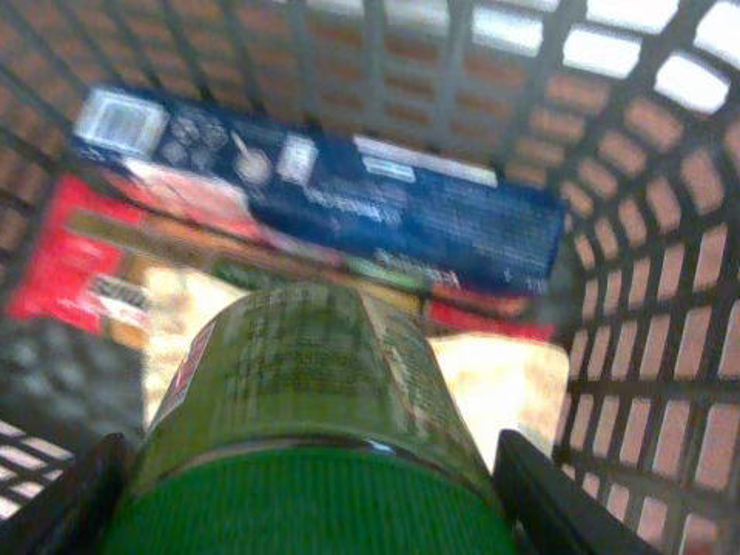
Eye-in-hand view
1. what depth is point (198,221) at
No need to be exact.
~30 centimetres
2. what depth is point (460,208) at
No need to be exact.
~25 centimetres
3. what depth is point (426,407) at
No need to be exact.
~8 centimetres
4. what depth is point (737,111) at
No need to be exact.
~18 centimetres
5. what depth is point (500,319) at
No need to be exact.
~29 centimetres
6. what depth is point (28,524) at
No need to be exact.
~6 centimetres
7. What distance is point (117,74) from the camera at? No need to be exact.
~30 centimetres
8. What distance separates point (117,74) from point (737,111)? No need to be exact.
~32 centimetres
